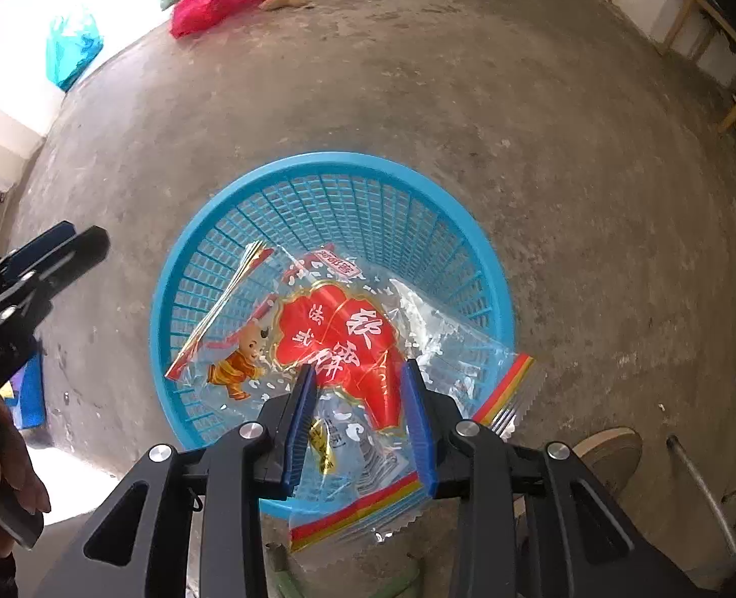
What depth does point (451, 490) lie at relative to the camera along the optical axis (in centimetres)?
6.7

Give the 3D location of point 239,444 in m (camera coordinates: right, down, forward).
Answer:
(-0.034, 0.040, 0.073)

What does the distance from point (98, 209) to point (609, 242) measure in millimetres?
864

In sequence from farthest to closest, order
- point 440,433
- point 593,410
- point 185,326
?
1. point 593,410
2. point 185,326
3. point 440,433

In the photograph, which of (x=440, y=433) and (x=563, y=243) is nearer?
(x=440, y=433)

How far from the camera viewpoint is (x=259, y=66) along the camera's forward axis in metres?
0.398

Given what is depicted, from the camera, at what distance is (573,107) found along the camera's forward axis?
390 mm

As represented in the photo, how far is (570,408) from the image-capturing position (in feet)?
1.054

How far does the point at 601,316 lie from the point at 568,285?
70 mm

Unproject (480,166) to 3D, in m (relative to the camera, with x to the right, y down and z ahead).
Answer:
(0.153, -0.178, 0.376)

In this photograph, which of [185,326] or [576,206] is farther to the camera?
[576,206]

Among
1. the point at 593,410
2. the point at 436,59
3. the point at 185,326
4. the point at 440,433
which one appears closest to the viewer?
the point at 440,433

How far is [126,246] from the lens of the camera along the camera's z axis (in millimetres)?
378

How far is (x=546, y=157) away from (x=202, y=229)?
1.490 ft

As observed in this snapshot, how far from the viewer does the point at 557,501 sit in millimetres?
51

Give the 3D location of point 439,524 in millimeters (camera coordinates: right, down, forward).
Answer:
(96, 293, 321)

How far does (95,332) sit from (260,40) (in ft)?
1.990

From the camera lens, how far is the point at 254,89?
1.281ft

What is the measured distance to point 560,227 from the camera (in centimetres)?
36.0

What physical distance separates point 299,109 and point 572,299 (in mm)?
450

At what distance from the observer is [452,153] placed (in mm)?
376

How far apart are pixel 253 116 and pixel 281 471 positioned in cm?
46.5

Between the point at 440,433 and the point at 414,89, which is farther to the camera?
the point at 414,89
